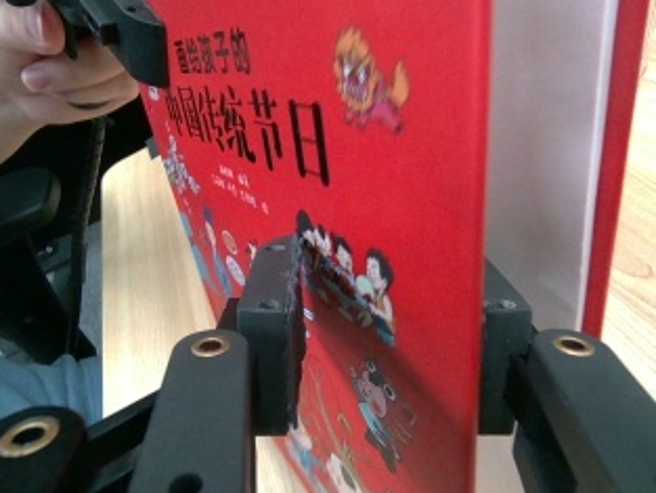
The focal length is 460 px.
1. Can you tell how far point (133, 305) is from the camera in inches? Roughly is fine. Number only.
15
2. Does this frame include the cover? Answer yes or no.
yes
